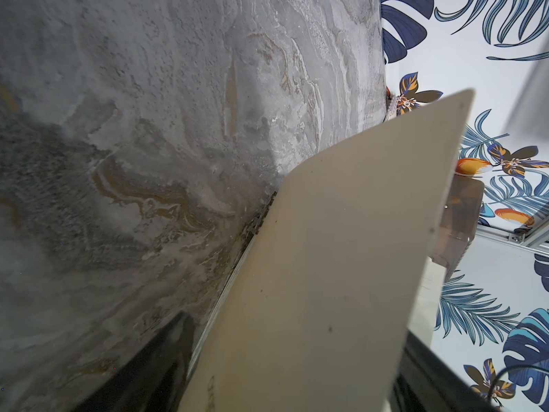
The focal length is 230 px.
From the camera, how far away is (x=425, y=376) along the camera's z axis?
0.224 ft

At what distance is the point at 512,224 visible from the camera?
2.282 feet

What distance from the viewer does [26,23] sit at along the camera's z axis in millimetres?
88

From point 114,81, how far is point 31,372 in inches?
5.45

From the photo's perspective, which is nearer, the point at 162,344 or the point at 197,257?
the point at 162,344

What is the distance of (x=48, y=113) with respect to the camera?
0.10 m

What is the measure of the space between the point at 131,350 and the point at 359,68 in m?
0.39

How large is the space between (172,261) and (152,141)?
0.08m

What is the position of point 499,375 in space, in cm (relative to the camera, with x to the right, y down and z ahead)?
(61.7, 43.3, 61.7)

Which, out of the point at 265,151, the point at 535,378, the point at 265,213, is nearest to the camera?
the point at 265,151

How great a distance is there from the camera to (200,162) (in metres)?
0.16

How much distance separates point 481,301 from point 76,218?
39.32 inches

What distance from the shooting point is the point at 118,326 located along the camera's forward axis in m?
0.15

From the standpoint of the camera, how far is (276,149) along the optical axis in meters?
0.22

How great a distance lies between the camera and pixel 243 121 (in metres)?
0.18

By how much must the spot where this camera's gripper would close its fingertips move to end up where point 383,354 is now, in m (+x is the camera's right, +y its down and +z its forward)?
(0.028, -0.004, -0.027)

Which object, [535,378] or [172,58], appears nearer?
[172,58]

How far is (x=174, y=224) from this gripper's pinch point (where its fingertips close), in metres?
0.10

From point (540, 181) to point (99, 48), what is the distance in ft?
2.67

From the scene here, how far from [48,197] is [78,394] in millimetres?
110

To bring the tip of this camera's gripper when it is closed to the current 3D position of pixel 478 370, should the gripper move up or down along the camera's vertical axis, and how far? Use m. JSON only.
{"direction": "down", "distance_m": 0.399}

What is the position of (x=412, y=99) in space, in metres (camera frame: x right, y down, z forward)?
(0.314, -0.226, 0.495)

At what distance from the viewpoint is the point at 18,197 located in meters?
0.10

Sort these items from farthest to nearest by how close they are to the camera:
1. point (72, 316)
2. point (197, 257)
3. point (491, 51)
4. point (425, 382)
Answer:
point (491, 51) > point (197, 257) > point (72, 316) > point (425, 382)

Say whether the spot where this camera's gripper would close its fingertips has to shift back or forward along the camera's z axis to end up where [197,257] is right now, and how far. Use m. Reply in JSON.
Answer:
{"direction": "forward", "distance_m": 0.084}

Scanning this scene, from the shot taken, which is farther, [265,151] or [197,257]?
[265,151]

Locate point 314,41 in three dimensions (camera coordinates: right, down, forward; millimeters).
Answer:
(41, -156, 224)
